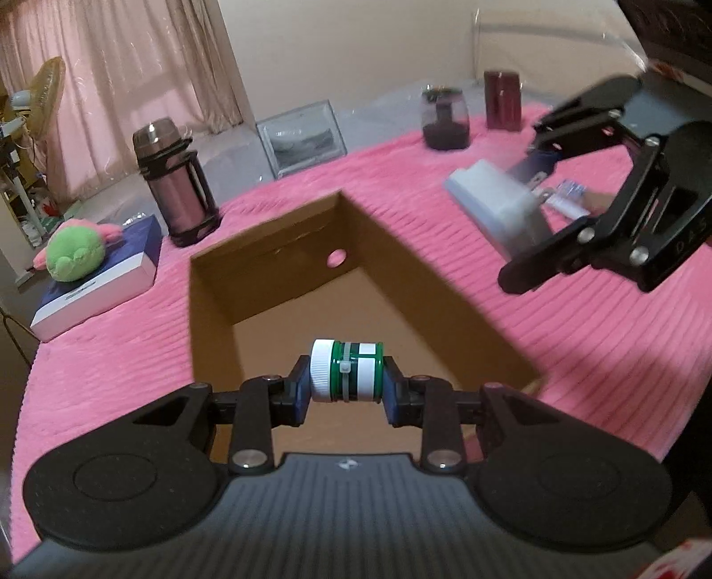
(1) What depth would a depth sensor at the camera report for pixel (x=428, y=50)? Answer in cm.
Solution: 133.7
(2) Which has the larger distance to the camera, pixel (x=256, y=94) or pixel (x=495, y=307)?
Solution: pixel (x=256, y=94)
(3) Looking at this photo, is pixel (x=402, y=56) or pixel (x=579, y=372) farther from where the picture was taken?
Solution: pixel (x=402, y=56)
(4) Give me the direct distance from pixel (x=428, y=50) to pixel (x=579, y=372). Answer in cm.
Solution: 164.7
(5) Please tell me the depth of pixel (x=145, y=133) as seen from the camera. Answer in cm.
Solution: 53.3
